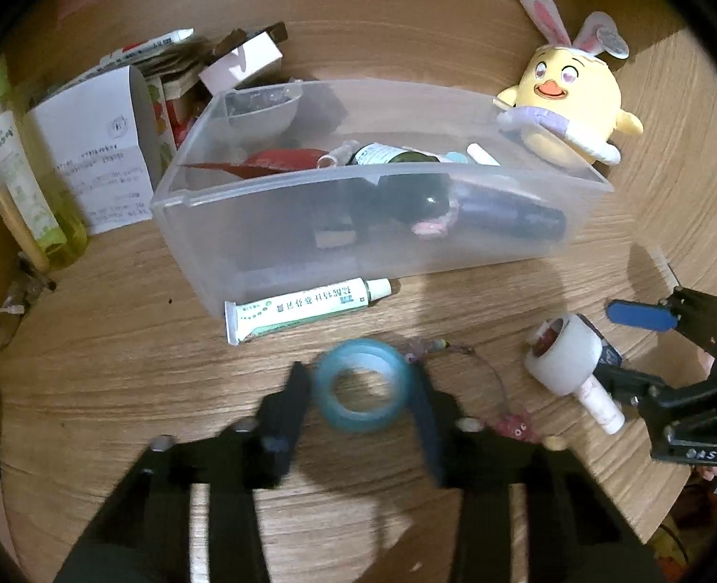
**What depth does the camera see point column 377, row 121 at? Give it in centimeters. Round it.**
approximately 23 centimeters

**How far into the scene is point column 475, row 304, counting from the camera? Give it in centimeters. Round it.**
approximately 16 centimeters

**Of the two, point column 392, row 263 and point column 243, row 217, which is closest to the camera?**
point column 243, row 217

